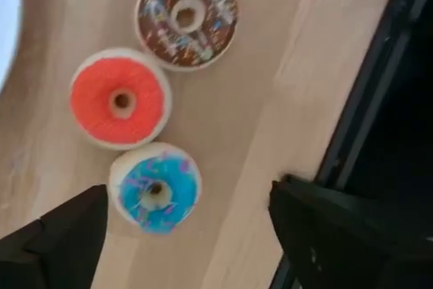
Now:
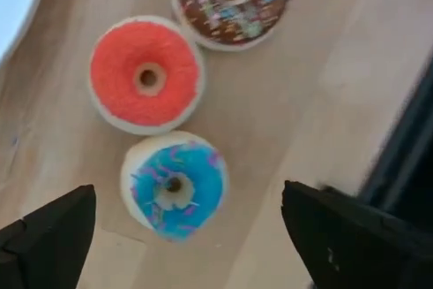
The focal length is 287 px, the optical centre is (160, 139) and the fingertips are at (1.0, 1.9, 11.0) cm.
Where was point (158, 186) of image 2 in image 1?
[141, 192]
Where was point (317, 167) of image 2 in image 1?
[277, 159]
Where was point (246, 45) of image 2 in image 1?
[204, 65]
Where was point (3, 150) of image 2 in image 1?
[4, 174]
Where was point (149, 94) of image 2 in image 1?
[123, 116]
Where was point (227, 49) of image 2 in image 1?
[189, 70]
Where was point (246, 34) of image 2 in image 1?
[201, 58]
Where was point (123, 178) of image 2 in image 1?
[111, 187]
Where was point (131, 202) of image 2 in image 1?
[120, 207]
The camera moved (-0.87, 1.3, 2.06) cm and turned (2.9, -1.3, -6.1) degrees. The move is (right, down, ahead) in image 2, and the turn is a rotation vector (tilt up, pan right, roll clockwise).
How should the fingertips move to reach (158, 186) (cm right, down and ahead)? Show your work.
In image 1: (141, 192)
Lens distortion: small
Corrected for the turn = (141, 192) rotated by (-2.9, 1.3, 6.1) degrees = (141, 205)
Disparity in y = 205 - 186 = 19 px
Pixels from centre = 205 - 139 = 66 px
Depth = (focal length * move down - pixels from centre * move ahead) / disparity = (287 * 1.3 - 66 * 2.06) / 19 = (373.1 - 135.96) / 19 = 237.14 / 19 = 12.5 cm
Right of the camera = (x - centre x) * depth / focal length = (158 - 160) * 12.5 / 287 = -0.1 cm
Down from the camera = (y - centre y) * depth / focal length = (186 - 139) * 12.5 / 287 = 2.0 cm
From the fingertips = (right, down, depth) - fingertips = (-0.1, 2.0, 12.5) - (1.0, 1.9, 11.0) = (-1.1, 0.1, 1.5) cm
Between the fingers? maybe
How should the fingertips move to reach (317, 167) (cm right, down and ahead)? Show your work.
In image 1: (277, 159)
Lens distortion: small
Corrected for the turn = (277, 159) rotated by (-2.9, 1.3, 6.1) degrees = (282, 187)
Disparity in x = 282 - 317 = -35 px
Pixels from centre = 282 - 160 = 122 px
Depth = (focal length * move right - pixels from centre * move ahead) / disparity = (287 * (-0.87) - 122 * 2.06) / (-35) = (-249.69 - 251.32) / (-35) = -501.01 / (-35) = 14.3 cm
Right of the camera = (x - centre x) * depth / focal length = (317 - 160) * 14.3 / 287 = 7.8 cm
Down from the camera = (y - centre y) * depth / focal length = (167 - 139) * 14.3 / 287 = 1.4 cm
From the fingertips = (right, down, depth) - fingertips = (7.8, 1.4, 14.3) - (1.0, 1.9, 11.0) = (6.8, -0.5, 3.3) cm
Between the fingers? no
